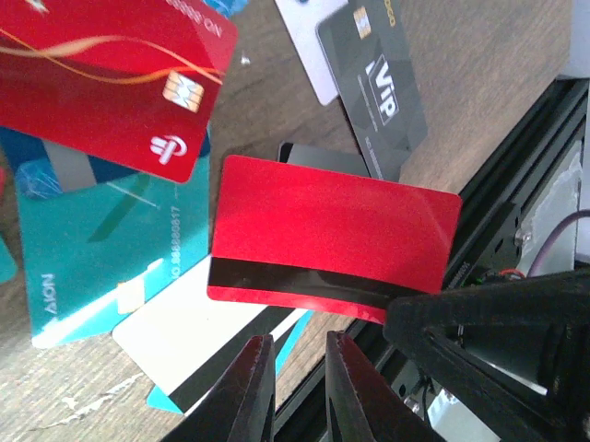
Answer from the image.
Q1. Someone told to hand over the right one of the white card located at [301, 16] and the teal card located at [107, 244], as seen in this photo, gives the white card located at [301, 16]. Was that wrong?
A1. no

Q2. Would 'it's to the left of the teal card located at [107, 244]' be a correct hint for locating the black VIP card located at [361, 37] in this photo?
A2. no

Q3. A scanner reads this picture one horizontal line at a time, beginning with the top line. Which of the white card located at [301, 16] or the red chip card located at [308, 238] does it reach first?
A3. the white card

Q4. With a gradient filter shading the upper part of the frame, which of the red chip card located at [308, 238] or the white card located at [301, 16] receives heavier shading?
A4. the white card

